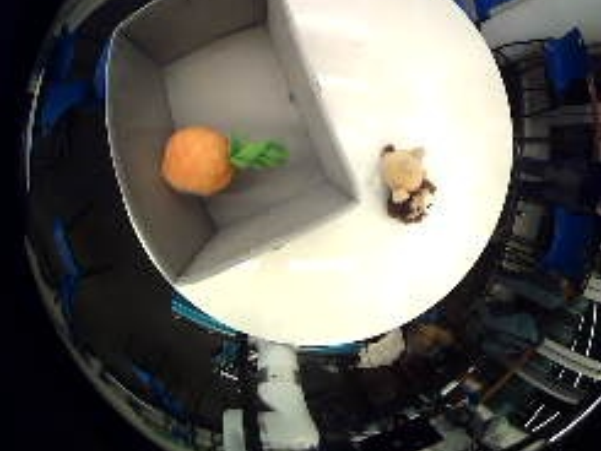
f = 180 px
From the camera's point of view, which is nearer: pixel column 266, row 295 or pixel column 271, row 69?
Pixel column 271, row 69.
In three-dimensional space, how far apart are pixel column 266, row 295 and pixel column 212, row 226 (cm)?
17.3 cm.
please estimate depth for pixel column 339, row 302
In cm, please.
41.0 cm.
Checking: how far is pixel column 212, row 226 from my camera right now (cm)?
31.6 cm.
